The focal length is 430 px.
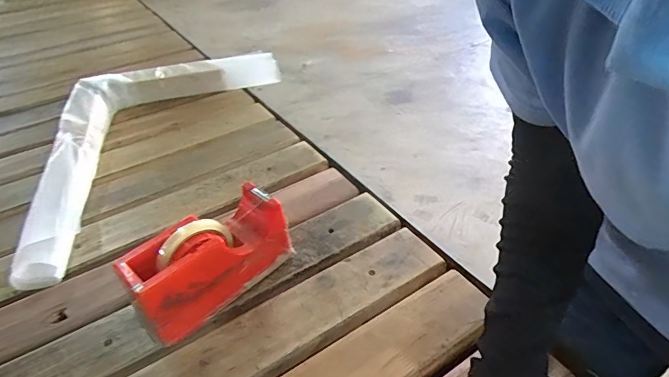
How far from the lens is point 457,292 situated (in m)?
0.563

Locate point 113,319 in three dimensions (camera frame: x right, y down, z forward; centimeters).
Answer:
(-28.0, 16.6, 55.0)

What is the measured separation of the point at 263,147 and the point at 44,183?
0.368m

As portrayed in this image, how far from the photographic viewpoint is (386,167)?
203.4cm

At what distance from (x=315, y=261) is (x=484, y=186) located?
1.409 metres

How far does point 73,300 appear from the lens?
1.891 feet

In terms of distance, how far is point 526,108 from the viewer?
12.94 inches

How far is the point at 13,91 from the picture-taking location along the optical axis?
3.421ft

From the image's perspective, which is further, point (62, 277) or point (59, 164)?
point (59, 164)

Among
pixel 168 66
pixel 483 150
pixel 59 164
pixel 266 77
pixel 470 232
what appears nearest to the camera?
pixel 59 164

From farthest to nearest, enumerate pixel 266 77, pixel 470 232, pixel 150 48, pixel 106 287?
1. pixel 470 232
2. pixel 150 48
3. pixel 266 77
4. pixel 106 287

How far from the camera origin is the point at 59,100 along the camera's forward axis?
1.043 metres

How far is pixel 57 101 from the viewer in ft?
3.394

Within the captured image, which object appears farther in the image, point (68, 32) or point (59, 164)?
point (68, 32)

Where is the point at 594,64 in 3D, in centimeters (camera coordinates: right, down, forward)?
(13.5, -6.4, 22.5)

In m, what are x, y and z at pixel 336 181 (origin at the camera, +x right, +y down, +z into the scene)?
(0.004, -0.013, 0.756)

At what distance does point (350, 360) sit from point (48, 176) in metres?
0.574

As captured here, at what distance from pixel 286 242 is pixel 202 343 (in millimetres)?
166

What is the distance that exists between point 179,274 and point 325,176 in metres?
0.348

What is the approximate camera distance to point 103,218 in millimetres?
696

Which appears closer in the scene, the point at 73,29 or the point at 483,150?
the point at 73,29

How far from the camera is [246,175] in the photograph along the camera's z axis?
77.7 centimetres

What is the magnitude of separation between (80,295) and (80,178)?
9.23 inches
